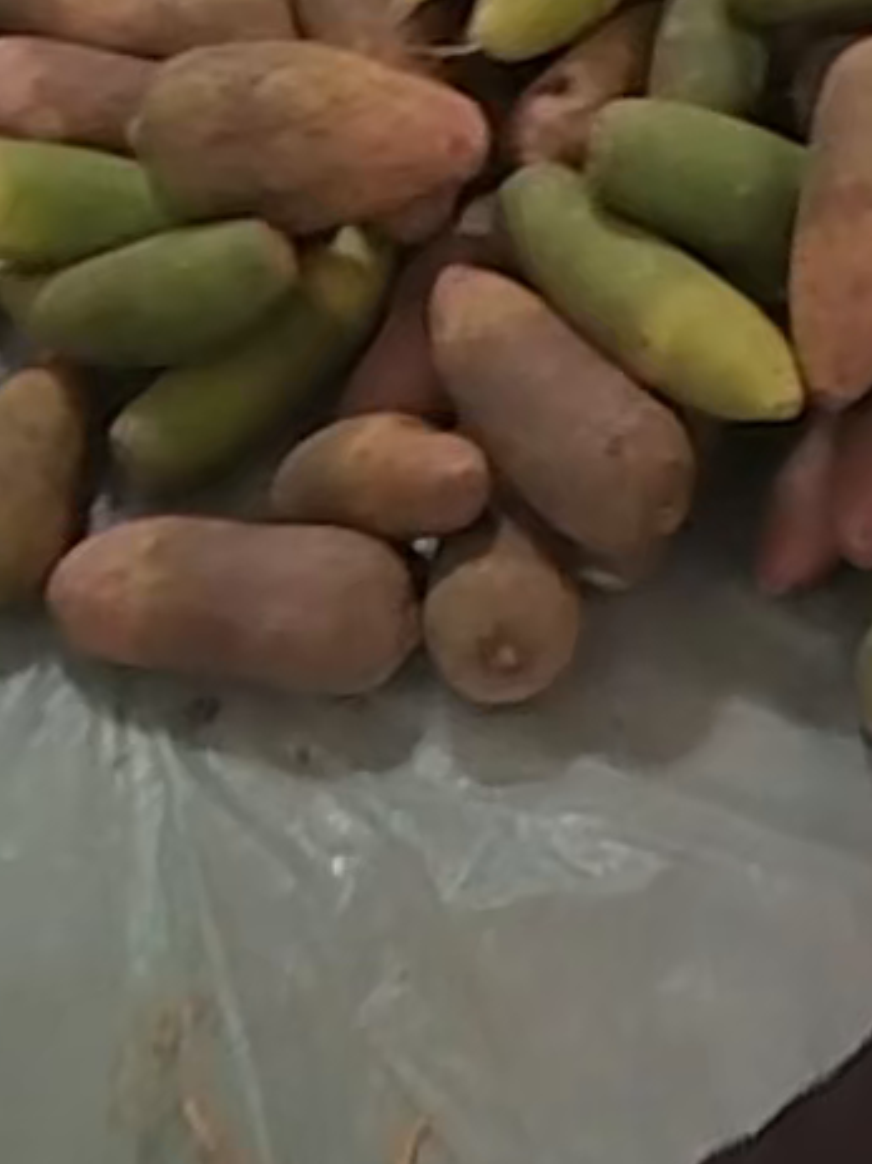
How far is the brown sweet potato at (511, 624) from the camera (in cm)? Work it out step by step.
Edges: (449, 547), (560, 678)
Actual size ≈ 7.4 cm
Size in pixels = √((560 − 449)² + (678 − 547)²) = 172 px
Focal length ≈ 1620 px
Distance = focal length × actual size ÷ size in pixels = 1620 × 7.4 ÷ 172 = 69.7 cm
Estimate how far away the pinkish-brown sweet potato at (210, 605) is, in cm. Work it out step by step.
Edges: (46, 589), (419, 620)
Actual size ≈ 16.3 cm
Size in pixels = √((419 − 46)² + (620 − 589)²) = 374 px
Distance = focal length × actual size ÷ size in pixels = 1620 × 16.3 ÷ 374 = 70.6 cm
